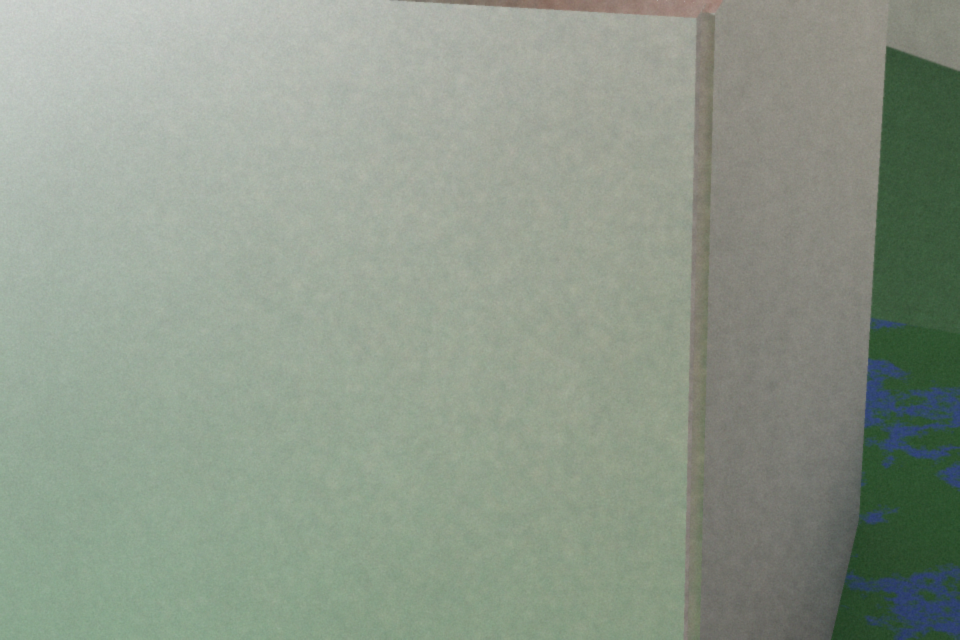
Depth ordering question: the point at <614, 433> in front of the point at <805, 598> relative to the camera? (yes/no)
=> Yes.
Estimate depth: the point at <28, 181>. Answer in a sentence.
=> The depth of the point at <28, 181> is 61.8 centimeters.
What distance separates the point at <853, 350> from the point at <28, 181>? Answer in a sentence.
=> As the crow flies, the point at <853, 350> to the point at <28, 181> is 52.5 centimeters.
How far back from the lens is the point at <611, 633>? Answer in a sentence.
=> The camera sees the point at <611, 633> at a depth of 62.8 centimeters.
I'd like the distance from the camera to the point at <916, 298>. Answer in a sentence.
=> The point at <916, 298> lies at roughly 326.5 centimeters from the camera.
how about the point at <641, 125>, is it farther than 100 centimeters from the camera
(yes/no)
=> No.
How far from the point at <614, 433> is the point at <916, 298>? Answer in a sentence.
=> Measured in 3D, the distance from the point at <916, 298> to the point at <614, 433> is 273.1 centimeters.
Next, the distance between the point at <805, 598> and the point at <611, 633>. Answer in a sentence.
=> Going straight from the point at <805, 598> to the point at <611, 633> covers 31.4 centimeters.
